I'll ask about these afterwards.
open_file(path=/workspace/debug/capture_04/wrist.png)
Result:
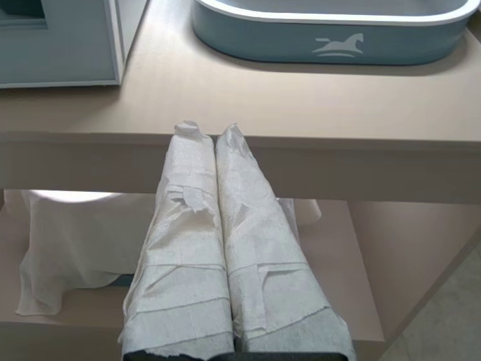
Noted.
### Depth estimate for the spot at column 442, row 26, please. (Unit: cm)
50.2

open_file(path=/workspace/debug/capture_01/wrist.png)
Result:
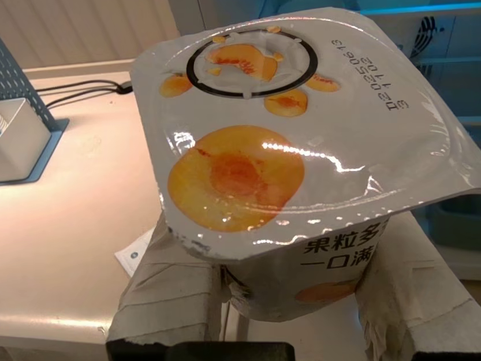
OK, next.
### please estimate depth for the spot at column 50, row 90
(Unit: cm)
99.6

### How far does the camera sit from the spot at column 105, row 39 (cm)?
96.2

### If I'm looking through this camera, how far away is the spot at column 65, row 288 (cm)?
58.1

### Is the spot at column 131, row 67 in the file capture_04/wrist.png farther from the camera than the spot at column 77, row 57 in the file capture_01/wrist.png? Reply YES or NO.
NO

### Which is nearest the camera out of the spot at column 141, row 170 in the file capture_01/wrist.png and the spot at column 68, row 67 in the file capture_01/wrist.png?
spot at column 141, row 170 in the file capture_01/wrist.png

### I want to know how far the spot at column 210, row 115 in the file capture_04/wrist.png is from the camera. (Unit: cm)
44.0

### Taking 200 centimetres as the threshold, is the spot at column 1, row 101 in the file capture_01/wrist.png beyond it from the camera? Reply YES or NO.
NO

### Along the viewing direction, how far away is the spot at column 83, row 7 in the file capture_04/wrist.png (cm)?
37.9

